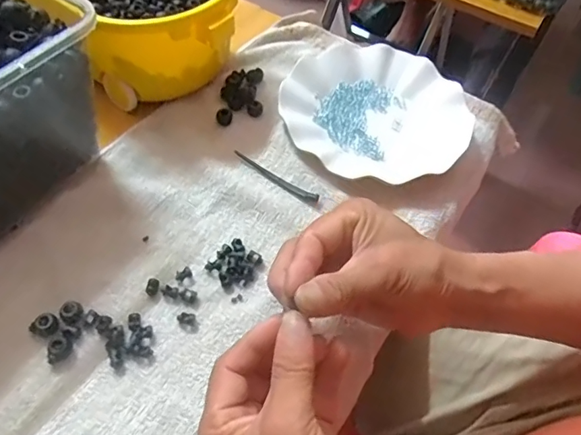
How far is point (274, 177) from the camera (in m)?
0.439
